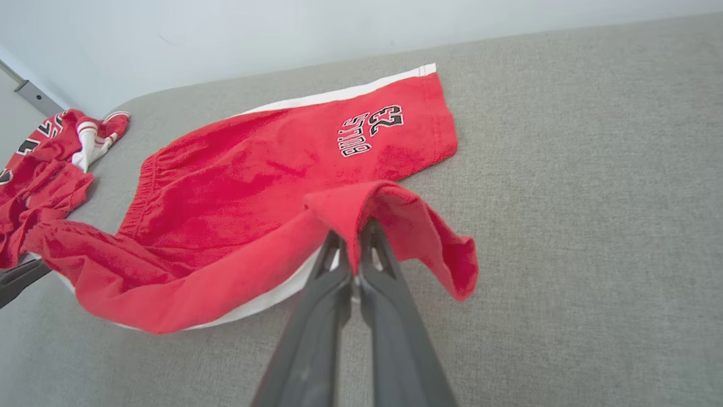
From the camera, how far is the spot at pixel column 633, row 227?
From the look of it, the spot at pixel column 633, row 227 is 0.195m from the camera.
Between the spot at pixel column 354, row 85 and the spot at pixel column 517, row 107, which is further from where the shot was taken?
Of the spot at pixel column 517, row 107 and the spot at pixel column 354, row 85, the one with the larger depth is the spot at pixel column 354, row 85.
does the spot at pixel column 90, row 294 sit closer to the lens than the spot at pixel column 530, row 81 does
Yes
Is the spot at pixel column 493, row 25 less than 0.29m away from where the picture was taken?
No
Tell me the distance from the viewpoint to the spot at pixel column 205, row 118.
Relative to the camera, the spot at pixel column 205, row 118 sits at a depth of 0.418m.
